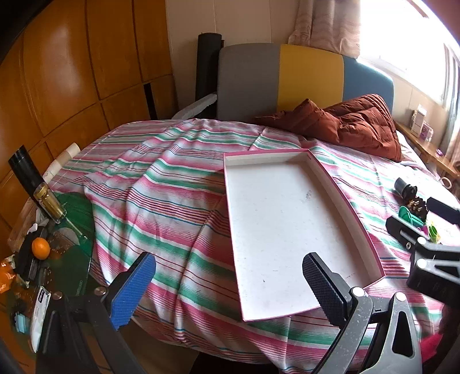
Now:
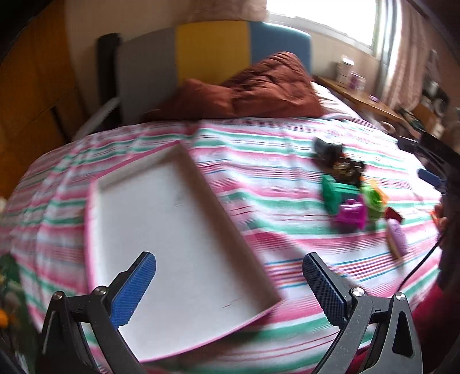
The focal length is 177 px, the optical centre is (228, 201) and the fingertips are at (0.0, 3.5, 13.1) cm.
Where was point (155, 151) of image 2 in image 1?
[282, 151]
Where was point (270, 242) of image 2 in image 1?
[374, 242]
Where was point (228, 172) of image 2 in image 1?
[343, 186]
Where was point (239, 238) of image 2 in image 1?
[359, 232]
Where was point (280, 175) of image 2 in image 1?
[374, 199]
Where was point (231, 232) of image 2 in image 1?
[351, 228]
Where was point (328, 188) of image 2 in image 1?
[406, 216]
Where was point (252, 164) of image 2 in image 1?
[356, 186]
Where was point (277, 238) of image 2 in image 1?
[377, 240]
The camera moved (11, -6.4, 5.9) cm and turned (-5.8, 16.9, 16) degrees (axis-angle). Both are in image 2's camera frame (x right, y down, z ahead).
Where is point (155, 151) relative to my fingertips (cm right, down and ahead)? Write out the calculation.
Match in image 1: (282, 151)
Lens distortion: too large to triangulate
Estimated depth ≈ 29.1 cm
Right of the camera ≈ -13.2 cm
Down from the camera ≈ -9.0 cm
From the fingertips = (right, down, depth) - fingertips = (-13.2, -9.0, 29.1) - (0.0, 3.5, 13.1) = (-13.2, -12.5, 16.0) cm
Would the fingertips close on that exact spot? no
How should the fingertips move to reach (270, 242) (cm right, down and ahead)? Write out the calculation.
Match in image 1: (374, 242)
Lens distortion: significant, but it mostly cancels in the depth
With the camera's turn undone = (374, 242) rotated by (5.8, -16.9, -16) degrees = (304, 190)
Parallax in y = 190 - 242 = -52 px
Pixels from centre = 190 - 201 = -11 px
Depth = (focal length · move down - pixels from centre · move ahead) / parallax = (177 · (-6.4) - (-11) · 5.9) / (-52) = (-1132.8 - (-64.9)) / (-52) = -1067.9 / (-52) = 20.5 cm
Right of the camera ≈ 5.0 cm
Down from the camera ≈ 5.0 cm
From the fingertips = (right, down, depth) - fingertips = (5.0, 5.0, 20.5) - (0.0, 3.5, 13.1) = (5.0, 1.5, 7.4) cm
Would the fingertips close on that exact spot? no
